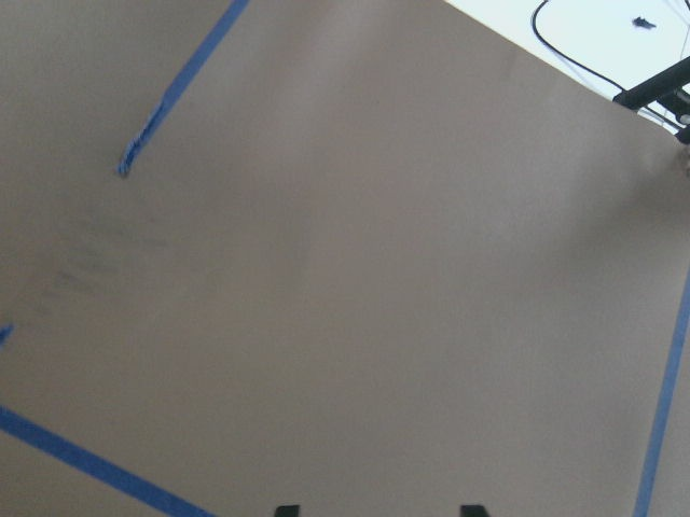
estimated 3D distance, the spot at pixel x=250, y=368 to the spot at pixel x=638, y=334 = 277 millimeters
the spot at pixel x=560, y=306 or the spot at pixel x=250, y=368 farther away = the spot at pixel x=560, y=306
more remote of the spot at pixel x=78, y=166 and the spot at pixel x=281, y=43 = the spot at pixel x=281, y=43
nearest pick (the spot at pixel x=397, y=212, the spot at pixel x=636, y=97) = the spot at pixel x=397, y=212
